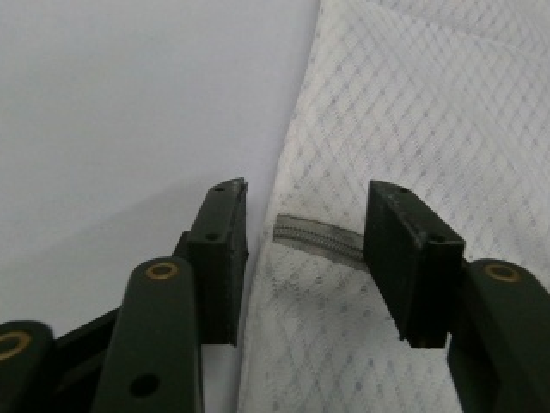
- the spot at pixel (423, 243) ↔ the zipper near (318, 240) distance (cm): 4.2
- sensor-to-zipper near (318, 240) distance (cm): 11.2
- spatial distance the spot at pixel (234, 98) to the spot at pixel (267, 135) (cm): 2.1
